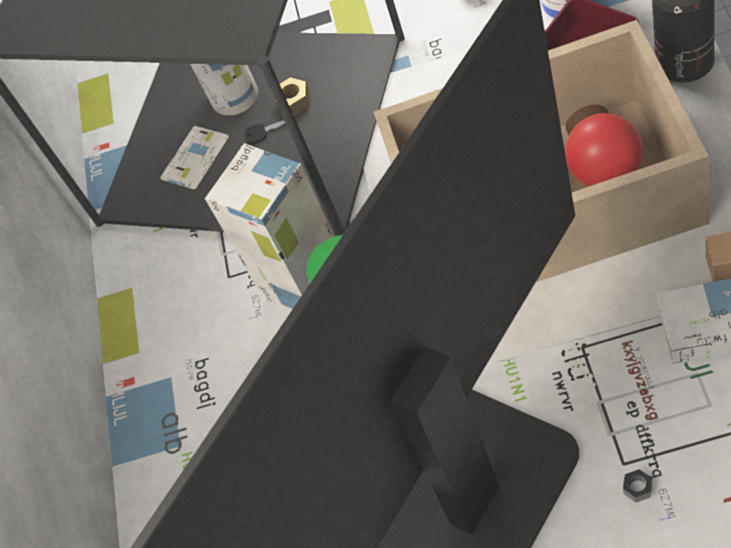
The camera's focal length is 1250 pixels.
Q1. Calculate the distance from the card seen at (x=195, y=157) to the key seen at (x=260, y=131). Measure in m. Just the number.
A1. 0.09

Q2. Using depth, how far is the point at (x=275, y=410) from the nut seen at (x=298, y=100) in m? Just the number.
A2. 0.75

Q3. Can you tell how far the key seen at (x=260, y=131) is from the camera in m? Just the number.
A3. 1.54

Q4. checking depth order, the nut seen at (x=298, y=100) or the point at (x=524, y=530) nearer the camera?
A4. point at (x=524, y=530)

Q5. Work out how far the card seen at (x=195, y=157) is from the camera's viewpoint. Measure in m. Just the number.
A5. 1.55

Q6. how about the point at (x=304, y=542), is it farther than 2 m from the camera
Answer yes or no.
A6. No.

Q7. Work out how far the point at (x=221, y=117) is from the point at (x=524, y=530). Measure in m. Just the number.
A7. 0.67

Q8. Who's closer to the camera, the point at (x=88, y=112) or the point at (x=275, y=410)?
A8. point at (x=275, y=410)

